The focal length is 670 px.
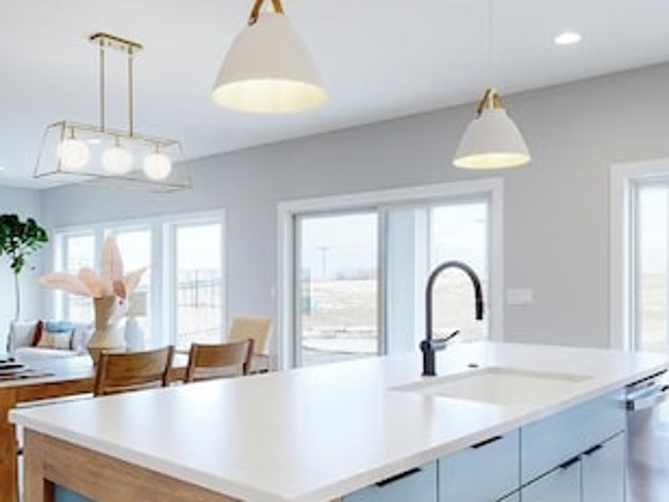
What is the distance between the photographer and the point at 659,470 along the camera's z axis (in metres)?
2.61

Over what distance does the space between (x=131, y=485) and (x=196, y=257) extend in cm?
642

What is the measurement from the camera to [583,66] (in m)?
4.42

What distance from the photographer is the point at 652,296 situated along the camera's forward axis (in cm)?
453

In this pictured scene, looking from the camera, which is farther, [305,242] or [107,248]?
[305,242]

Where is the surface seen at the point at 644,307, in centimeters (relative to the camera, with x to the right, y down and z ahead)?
(207, 38, 454)

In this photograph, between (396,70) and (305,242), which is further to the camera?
(305,242)

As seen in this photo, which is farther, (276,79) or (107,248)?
(107,248)

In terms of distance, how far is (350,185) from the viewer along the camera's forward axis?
237 inches

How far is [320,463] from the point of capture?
123 centimetres

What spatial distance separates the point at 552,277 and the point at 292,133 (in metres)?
2.81

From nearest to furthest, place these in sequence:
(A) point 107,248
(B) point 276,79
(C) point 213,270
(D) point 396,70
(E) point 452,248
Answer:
(B) point 276,79
(A) point 107,248
(D) point 396,70
(E) point 452,248
(C) point 213,270

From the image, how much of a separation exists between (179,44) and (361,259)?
9.05ft

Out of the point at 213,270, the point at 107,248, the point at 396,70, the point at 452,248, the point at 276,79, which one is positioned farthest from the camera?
the point at 213,270

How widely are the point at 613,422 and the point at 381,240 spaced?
3694 mm

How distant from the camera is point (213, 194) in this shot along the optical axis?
7.24 m

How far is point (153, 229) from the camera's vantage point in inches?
316

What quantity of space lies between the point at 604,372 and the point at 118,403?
1695 millimetres

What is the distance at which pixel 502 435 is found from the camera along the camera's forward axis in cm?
161

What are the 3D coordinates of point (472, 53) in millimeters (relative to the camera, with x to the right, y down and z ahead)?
(834, -1194, 4172)

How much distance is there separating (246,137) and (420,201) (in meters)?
1.93

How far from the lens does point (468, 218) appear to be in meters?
5.41

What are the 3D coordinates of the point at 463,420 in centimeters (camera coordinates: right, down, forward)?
(31, 41, 160)
